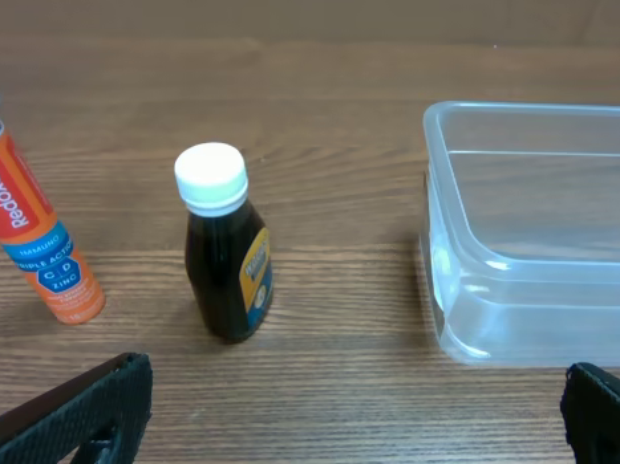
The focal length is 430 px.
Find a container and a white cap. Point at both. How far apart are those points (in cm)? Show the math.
Container: pixel (576, 273), depth ≈ 17.3 cm
White cap: pixel (211, 176), depth ≈ 18.0 cm
Offset across the image ≈ 15.4 cm
Depth offset = 18.0 − 17.3 = 0.7 cm
Straight-line distance = √(offset across the image² + depth offset²) = √(15.4² + 0.7²) = 15.4 cm
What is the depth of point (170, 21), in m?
0.551
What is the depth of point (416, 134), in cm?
41.5
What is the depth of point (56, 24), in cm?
54.5
